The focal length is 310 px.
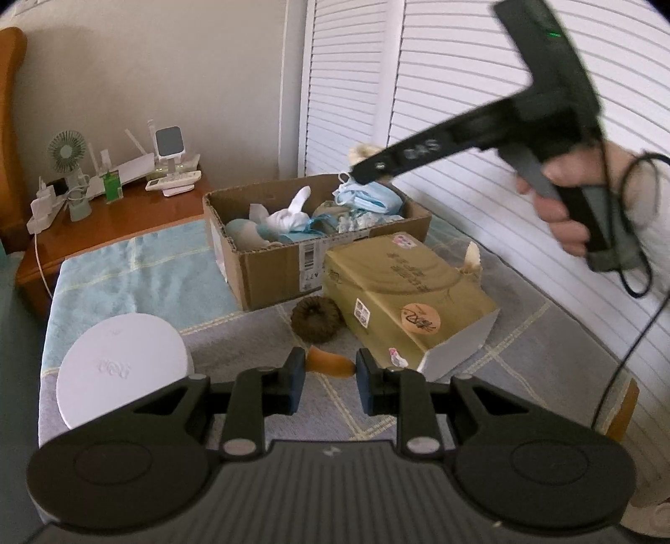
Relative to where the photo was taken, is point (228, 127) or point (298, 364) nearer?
point (298, 364)

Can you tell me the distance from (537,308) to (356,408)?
0.257 metres

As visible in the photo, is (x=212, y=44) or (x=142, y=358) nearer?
(x=142, y=358)

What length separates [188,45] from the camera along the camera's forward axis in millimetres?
616

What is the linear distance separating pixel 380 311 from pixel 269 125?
35.03 inches

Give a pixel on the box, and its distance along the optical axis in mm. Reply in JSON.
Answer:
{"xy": [271, 260], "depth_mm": 263}

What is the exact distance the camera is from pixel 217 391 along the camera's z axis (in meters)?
0.091

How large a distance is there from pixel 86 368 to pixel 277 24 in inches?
39.09

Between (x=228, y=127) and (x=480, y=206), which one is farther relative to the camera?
(x=228, y=127)

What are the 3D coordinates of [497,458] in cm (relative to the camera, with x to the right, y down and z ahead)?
(3.4, 3.7, 5.0)

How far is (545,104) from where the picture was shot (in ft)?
0.383

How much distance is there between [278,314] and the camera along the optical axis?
291mm

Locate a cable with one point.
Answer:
(631,349)

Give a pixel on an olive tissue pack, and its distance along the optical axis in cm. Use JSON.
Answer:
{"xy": [402, 301], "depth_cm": 22.7}

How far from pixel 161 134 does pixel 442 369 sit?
727 millimetres

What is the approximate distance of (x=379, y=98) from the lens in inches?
20.74

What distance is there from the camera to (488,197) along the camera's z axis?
1.341 ft

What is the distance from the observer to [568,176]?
0.443 feet

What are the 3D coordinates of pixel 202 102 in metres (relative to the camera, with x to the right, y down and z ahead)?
(-0.378, -0.524, 0.750)

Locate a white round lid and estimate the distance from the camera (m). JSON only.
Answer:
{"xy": [121, 368], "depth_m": 0.150}

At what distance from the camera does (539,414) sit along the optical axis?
2.46 inches
